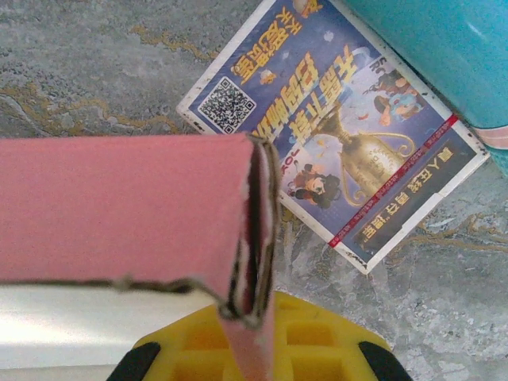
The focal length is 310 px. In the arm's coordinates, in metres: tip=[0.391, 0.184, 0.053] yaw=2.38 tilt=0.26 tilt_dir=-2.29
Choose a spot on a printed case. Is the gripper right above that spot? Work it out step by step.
Printed case: pixel (373, 148)
Where the gripper would land: (258, 258)
Gap right in the picture ≈ 0.039 m
Gap up in the picture ≈ 0.046 m
Picture right, in the arm's axes = (cos(yaw), sin(yaw)) = (cos(2.38), sin(2.38)) = (-0.724, 0.690)
Picture up, in the arm's axes = (-sin(yaw), cos(yaw)) = (-0.690, -0.724)
Move = gap right × picture right + gap up × picture up = 0.039 × (-0.724, 0.690) + 0.046 × (-0.690, -0.724) = (-0.060, -0.006) m
Goal = tip + move = (0.391, 0.184) + (-0.060, -0.006) = (0.331, 0.178) m
Length of the move = √((-0.060)² + (-0.006)²) = 0.060 m
Lined up (within 0.02 m)? 0.060 ≥ 0.02, so no
